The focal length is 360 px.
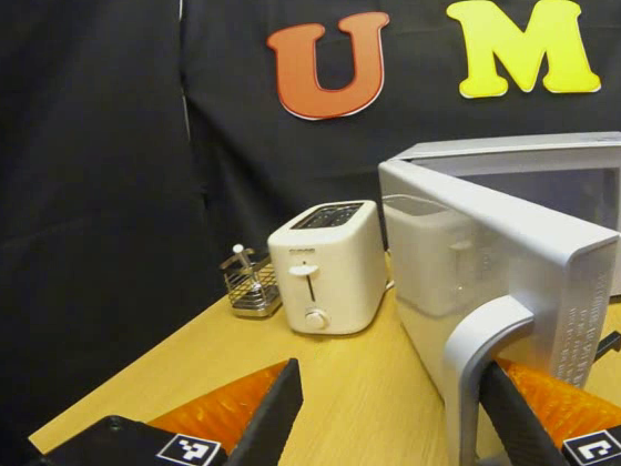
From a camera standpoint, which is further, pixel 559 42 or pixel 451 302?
pixel 559 42

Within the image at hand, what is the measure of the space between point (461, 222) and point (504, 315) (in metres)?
0.070

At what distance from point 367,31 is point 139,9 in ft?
2.065

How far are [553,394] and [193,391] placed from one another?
39.5 centimetres

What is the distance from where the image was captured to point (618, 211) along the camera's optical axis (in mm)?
299

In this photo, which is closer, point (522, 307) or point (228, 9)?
point (522, 307)

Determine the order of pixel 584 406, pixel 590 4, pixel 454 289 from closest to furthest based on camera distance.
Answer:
pixel 584 406, pixel 454 289, pixel 590 4

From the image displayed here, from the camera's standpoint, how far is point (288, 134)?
2.645 feet

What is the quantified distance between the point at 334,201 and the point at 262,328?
0.410 m

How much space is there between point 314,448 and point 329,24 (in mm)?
883

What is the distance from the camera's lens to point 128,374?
1.351 ft

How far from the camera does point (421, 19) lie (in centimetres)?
62.6

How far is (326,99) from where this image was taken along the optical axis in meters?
0.754

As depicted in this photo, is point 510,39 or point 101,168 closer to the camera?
point 510,39

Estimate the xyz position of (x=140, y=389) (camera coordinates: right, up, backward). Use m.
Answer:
(-0.233, -0.224, -0.378)

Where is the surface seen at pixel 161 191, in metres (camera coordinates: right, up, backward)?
(-0.377, 0.109, -0.826)

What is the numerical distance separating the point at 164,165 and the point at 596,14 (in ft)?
3.683

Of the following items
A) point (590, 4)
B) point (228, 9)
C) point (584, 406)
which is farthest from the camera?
point (228, 9)

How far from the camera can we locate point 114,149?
28.74 inches

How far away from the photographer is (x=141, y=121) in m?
0.769

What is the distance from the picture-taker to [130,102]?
738mm

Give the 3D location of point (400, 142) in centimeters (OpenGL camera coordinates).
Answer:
(19.0, 22.2, -72.3)

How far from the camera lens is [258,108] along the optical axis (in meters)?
0.814
